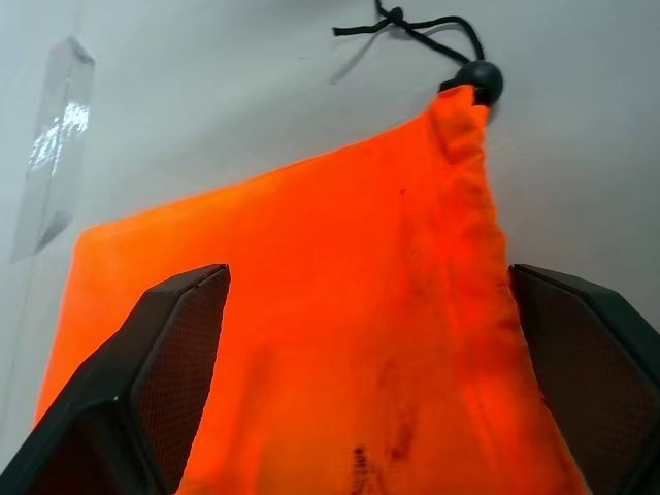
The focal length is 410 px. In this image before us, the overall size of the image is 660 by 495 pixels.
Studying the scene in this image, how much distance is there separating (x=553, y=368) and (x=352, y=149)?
0.10m

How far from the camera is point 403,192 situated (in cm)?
12.0

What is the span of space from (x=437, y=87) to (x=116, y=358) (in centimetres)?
12.5

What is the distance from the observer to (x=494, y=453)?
86mm

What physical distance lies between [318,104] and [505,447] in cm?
13.2

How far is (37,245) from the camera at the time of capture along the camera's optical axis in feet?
0.75

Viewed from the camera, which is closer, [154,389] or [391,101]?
[154,389]

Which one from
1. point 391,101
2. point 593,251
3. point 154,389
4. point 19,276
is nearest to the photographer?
point 154,389

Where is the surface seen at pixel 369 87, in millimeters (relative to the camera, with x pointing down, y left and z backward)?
(-61, -15, -152)

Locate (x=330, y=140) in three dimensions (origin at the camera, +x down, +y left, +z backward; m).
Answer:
(-0.041, 0.000, -0.153)

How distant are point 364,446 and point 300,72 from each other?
5.64 inches

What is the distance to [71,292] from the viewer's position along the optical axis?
0.20m

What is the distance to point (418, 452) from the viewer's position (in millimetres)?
94

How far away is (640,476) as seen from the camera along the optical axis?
0.203 feet

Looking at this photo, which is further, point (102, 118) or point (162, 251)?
point (102, 118)

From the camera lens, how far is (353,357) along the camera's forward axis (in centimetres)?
10.9

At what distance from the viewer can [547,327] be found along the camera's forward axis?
0.08m

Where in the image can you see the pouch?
[340, 339]
